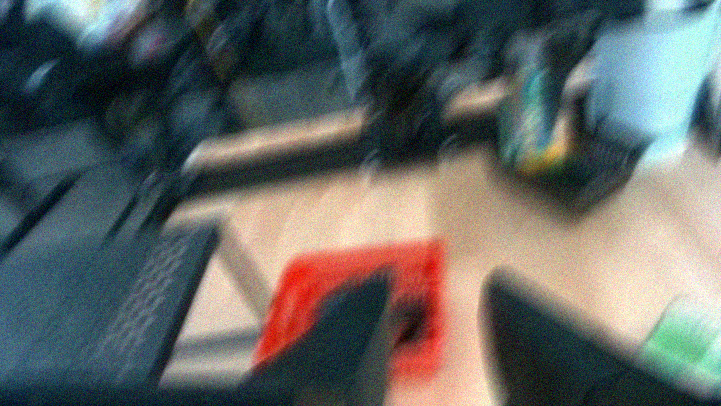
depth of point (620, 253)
0.409 meters
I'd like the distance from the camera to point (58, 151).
3.356 meters
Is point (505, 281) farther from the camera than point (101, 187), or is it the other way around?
point (101, 187)
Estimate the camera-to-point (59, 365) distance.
0.273 meters
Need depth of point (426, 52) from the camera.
0.507 meters
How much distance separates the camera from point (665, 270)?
0.382 meters
